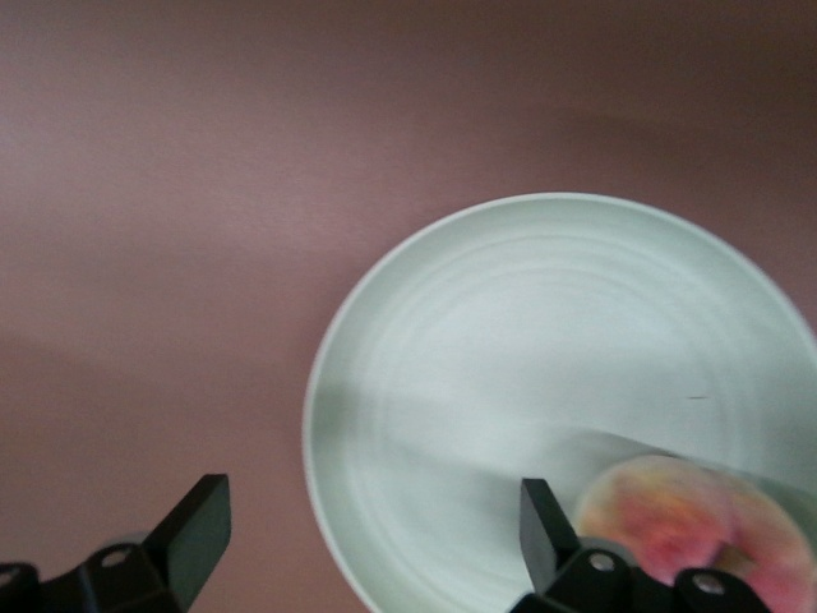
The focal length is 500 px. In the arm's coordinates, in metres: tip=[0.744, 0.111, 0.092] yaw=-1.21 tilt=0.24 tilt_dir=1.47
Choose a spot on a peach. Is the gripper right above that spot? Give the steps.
Peach: pixel (679, 514)
Going straight down, the gripper lands at: (425, 427)
Error right in the image ~ 0.111 m
Error up in the image ~ -0.029 m
Image right, in the arm's axes = (cos(yaw), sin(yaw)) = (cos(-1.21), sin(-1.21)) = (0.353, -0.936)
Image up, in the arm's axes = (-sin(yaw), cos(yaw)) = (0.936, 0.353)
Move = error right * image right + error up * image up = 0.111 * (0.353, -0.936) + (-0.029) * (0.936, 0.353) = (0.012, -0.114) m
Target = tip + move = (0.744, 0.111) + (0.012, -0.114) = (0.756, -0.003) m
Distance to move = sqrt(0.012**2 + (-0.114)**2) = 0.115 m
Lined up (within 0.02 m)? 0.115 >= 0.02, so no
